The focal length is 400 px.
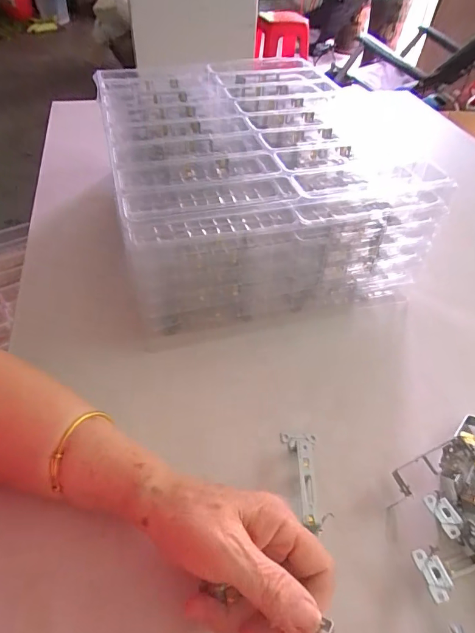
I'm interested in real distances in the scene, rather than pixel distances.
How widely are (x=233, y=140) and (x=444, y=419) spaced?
392mm

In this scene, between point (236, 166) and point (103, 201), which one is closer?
point (236, 166)

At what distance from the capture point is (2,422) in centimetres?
31.5

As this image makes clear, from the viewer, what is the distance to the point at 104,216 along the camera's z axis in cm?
63.0

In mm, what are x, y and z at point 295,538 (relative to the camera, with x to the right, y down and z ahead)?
(37, 141, 258)

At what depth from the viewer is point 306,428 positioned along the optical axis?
1.284 ft

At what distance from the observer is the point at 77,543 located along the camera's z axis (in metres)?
0.31

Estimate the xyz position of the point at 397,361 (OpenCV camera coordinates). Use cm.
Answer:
(17.9, 5.1, 44.9)

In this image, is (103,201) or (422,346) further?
(103,201)

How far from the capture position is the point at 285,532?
0.849 ft

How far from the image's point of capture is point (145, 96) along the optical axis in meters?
0.58

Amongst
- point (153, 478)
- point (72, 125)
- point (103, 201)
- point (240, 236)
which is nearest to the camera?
point (153, 478)

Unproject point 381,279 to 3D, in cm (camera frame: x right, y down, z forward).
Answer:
(18.0, -4.7, 49.9)

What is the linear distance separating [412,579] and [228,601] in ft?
0.49

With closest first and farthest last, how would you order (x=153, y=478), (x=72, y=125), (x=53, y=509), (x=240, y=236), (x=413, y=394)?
(x=153, y=478)
(x=53, y=509)
(x=240, y=236)
(x=413, y=394)
(x=72, y=125)

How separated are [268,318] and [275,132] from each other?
237 millimetres

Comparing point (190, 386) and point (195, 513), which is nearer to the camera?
point (195, 513)

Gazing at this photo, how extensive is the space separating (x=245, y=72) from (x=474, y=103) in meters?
2.25

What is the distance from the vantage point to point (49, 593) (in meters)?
0.29

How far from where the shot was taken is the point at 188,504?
263mm

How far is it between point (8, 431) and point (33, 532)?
0.267ft

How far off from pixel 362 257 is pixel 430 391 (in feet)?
0.55

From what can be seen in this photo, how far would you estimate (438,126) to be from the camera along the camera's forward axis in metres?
0.93
